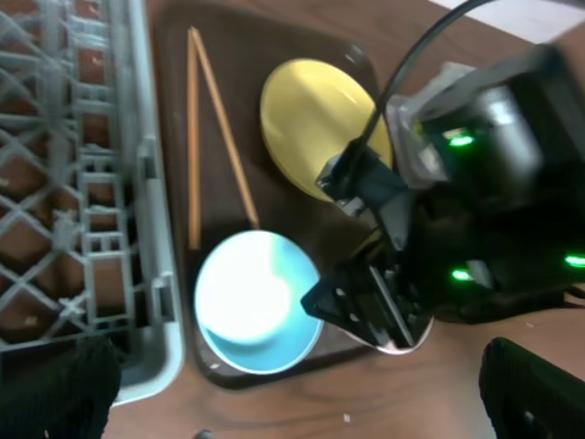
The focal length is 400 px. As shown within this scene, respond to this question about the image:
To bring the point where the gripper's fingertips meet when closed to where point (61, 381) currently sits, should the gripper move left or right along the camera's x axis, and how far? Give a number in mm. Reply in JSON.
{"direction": "left", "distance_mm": 43}

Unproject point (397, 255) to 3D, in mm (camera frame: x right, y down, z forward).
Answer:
(67, 23, 251)

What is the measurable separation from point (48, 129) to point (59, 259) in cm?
10.6

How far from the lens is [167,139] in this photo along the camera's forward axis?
380mm

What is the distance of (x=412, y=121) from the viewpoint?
0.558 m

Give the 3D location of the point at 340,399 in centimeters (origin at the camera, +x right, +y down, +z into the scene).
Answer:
(4.9, 18.4, 40.2)

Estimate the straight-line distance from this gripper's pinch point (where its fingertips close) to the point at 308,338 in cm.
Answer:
26.3

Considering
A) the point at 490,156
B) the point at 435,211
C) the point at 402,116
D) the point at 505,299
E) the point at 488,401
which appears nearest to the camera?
the point at 488,401

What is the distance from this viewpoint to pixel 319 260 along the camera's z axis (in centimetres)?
43.3

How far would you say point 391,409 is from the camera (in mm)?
432

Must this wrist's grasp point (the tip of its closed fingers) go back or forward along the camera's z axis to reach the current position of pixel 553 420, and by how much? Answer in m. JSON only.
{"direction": "back", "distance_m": 0.025}

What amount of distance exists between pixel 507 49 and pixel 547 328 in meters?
0.569

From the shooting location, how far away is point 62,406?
7.5cm

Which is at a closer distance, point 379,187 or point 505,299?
point 505,299

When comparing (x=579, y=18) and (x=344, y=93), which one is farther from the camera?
(x=579, y=18)

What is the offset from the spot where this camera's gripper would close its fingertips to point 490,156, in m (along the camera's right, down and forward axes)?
(0.092, -0.063, 0.087)

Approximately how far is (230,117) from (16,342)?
27.6 cm

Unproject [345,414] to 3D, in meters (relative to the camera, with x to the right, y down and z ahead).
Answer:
(0.054, 0.198, 0.401)

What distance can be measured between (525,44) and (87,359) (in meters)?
1.061

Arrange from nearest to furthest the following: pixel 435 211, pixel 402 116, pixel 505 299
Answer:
1. pixel 505 299
2. pixel 435 211
3. pixel 402 116

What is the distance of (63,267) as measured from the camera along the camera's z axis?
0.997 ft

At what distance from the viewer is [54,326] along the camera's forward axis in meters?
0.286

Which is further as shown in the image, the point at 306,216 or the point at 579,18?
the point at 579,18

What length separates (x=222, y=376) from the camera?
0.346 meters

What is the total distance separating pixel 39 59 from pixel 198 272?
222 millimetres

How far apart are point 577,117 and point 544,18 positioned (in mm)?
853

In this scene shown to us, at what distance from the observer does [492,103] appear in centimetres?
16.9
